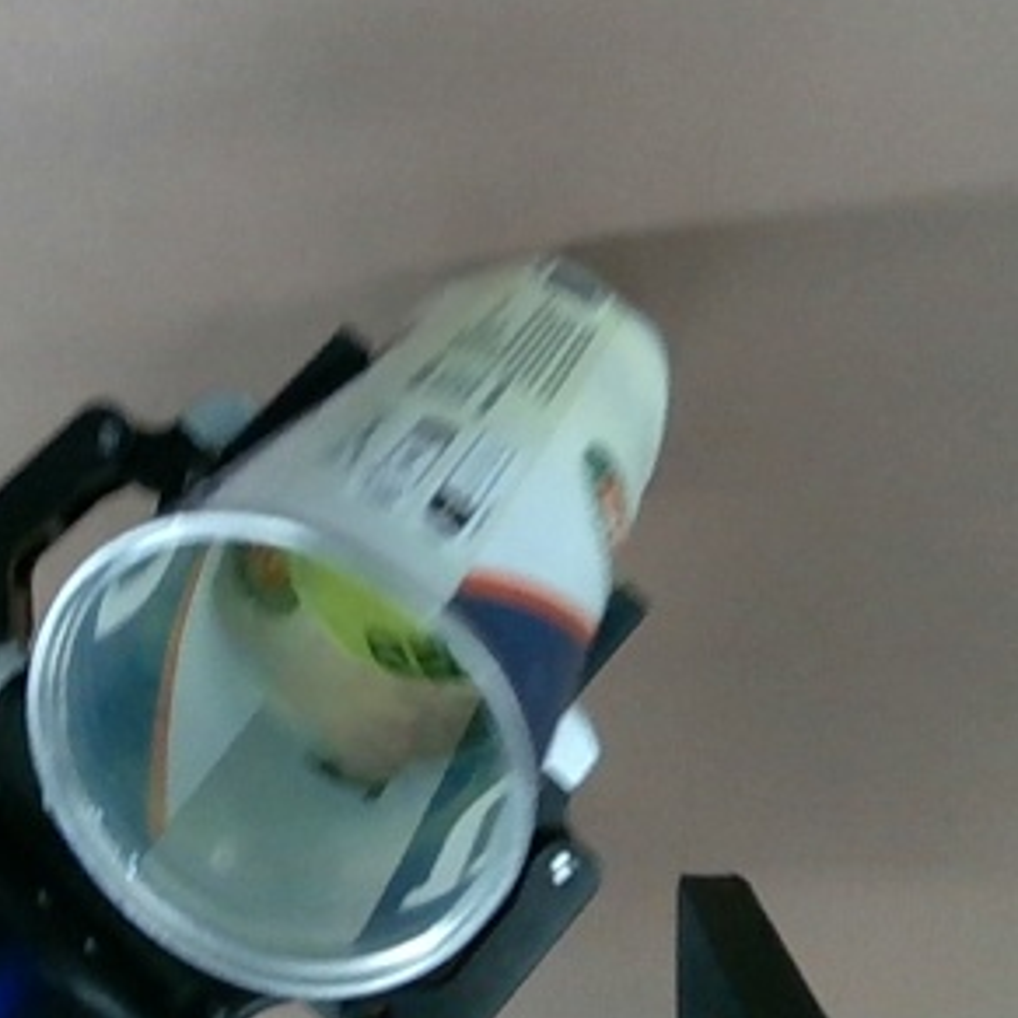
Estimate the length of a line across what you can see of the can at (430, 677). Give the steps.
Real span: about 6.1 cm
Edges: (256, 448), (535, 816)
Apparent span = sqrt((535 - 256)^2 + (816 - 448)^2) = 462 px
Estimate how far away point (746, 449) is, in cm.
36.8
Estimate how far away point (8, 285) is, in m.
0.42
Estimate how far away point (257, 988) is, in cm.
20.3
